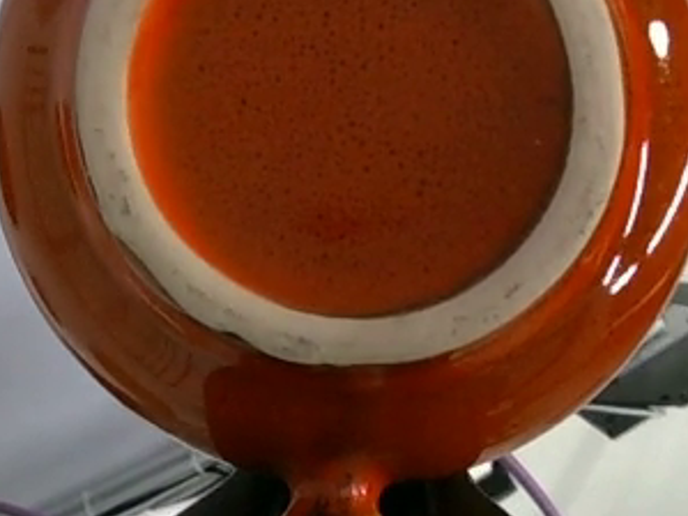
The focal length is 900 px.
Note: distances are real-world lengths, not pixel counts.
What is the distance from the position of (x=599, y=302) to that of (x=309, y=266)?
0.030m

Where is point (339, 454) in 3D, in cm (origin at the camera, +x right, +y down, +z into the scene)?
(0.0, 2.1, 9.4)

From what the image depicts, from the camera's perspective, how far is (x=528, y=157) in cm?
8.8

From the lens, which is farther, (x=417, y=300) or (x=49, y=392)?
(x=49, y=392)

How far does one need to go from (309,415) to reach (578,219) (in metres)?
0.033

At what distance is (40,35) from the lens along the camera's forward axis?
0.094 metres

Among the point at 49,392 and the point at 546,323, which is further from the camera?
the point at 49,392

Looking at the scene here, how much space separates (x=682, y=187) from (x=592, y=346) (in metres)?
0.019

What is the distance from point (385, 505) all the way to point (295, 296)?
0.089ft

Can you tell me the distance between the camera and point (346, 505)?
0.093 meters

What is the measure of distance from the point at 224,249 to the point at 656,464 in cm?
134.6

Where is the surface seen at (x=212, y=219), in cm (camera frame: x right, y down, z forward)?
(-1.3, -0.4, 9.0)

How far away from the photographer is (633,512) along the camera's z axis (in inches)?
53.92

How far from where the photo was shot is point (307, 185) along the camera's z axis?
0.090m

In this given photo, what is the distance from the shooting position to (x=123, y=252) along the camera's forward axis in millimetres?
92

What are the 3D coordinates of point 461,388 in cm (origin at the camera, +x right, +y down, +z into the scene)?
(1.2, 1.3, 9.1)

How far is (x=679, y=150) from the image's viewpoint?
92mm

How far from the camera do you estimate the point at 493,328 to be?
87 mm

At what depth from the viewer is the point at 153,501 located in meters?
0.809

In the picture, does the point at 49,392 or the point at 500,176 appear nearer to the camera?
the point at 500,176

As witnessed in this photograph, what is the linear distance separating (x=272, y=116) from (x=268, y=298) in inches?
0.70
